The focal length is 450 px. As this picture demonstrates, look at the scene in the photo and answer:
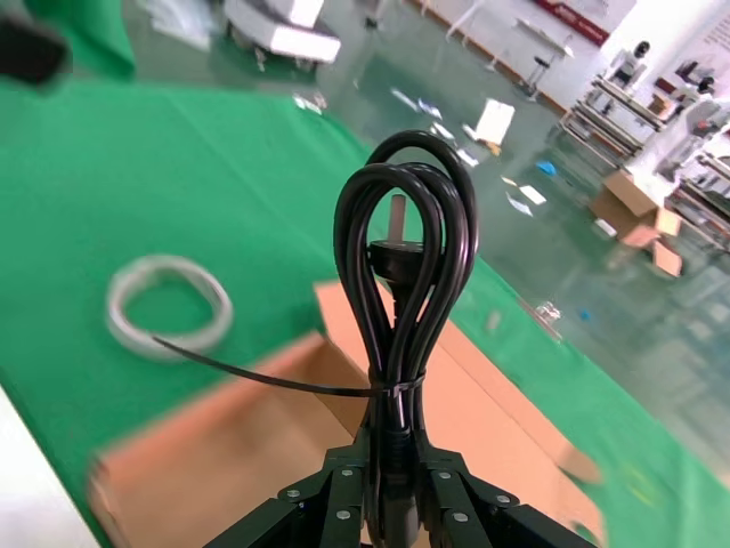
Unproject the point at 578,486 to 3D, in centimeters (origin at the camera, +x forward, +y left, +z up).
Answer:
(45.1, -21.5, -21.4)

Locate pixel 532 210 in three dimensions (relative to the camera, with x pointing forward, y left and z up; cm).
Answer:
(353.6, -130.5, 52.5)

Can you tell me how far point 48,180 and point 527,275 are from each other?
102.84 inches

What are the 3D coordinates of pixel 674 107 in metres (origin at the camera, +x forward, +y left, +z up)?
(5.597, -3.892, 2.141)

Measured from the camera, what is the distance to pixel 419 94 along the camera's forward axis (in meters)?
4.144

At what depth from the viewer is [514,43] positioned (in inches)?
268.90

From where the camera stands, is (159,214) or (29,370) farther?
(159,214)

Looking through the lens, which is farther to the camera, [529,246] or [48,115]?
[529,246]

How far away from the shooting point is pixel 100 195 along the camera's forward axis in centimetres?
41.5

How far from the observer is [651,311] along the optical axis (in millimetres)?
3375

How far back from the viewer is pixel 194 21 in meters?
2.750

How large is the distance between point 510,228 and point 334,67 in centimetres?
185.8

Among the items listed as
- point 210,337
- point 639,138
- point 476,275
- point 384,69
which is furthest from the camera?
point 639,138

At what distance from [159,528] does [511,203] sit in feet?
11.333

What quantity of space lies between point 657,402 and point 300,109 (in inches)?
104.28

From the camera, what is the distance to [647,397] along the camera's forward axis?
8.078 feet

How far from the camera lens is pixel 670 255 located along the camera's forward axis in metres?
3.910

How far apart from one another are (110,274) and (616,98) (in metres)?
6.788

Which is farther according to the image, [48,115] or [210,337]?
[48,115]

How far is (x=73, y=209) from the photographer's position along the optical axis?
1.277 feet

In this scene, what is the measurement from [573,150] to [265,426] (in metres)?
6.320

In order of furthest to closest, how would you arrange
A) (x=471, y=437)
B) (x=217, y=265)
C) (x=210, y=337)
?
(x=217, y=265), (x=471, y=437), (x=210, y=337)

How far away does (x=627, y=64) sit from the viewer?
6.002 meters
